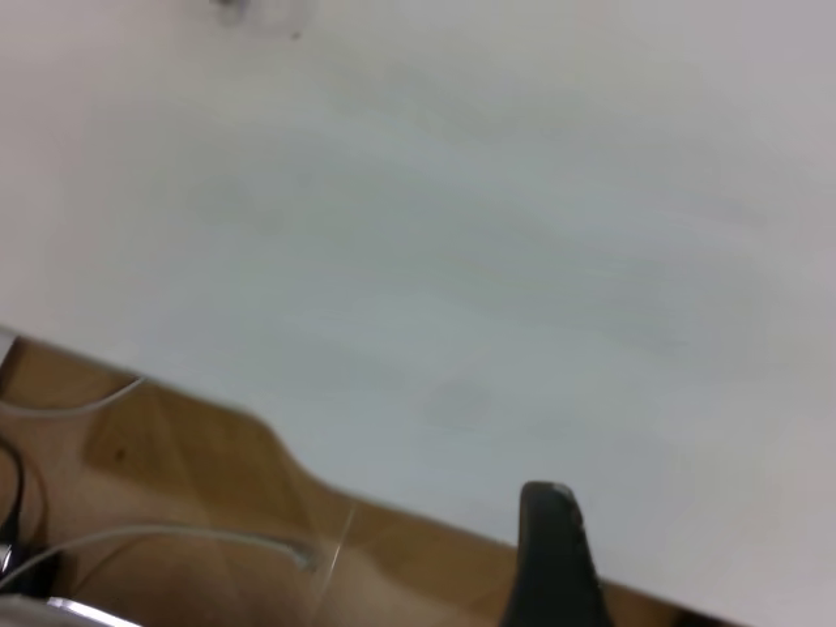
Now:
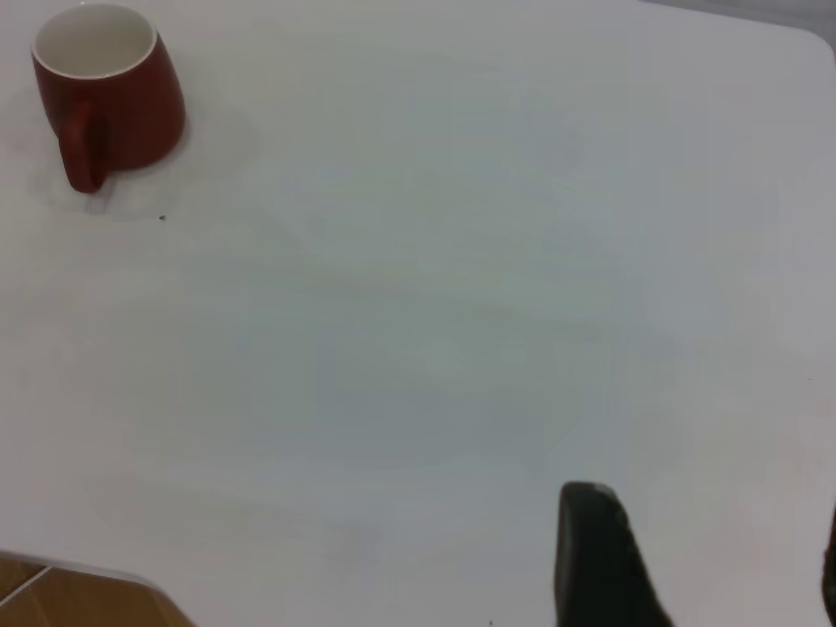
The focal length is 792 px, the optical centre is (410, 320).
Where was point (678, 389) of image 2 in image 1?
[822, 286]
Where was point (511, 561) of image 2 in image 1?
[606, 445]
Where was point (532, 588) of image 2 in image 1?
[624, 475]
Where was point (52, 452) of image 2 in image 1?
[159, 280]
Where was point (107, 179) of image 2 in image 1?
out of view
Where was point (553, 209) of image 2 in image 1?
[711, 61]
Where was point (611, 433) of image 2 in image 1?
[737, 326]
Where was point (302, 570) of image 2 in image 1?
[393, 426]
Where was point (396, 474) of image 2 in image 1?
[496, 343]
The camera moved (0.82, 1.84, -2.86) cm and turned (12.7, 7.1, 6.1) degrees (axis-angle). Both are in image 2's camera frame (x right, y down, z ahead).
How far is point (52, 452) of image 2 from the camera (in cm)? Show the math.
Match in image 1: (159, 280)
Lens distortion: small
Corrected for the turn = (159, 280) rotated by (-12.7, -7.1, -6.1) degrees = (47, 494)
Shift in y = 494 - 452 = 42 px
Pixels from centre = 494 - 320 = 174 px
Depth = (focal length * move down - pixels from centre * move ahead) / shift = (792 * 1.84 - 174 * (-2.86)) / 42 = (1457.28 - (-497.64)) / 42 = 1954.92 / 42 = 46.5 cm
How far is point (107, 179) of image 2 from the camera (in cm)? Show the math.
Match in image 1: out of view, so can't triangulate
Depth by eye ≈ 57.3 cm
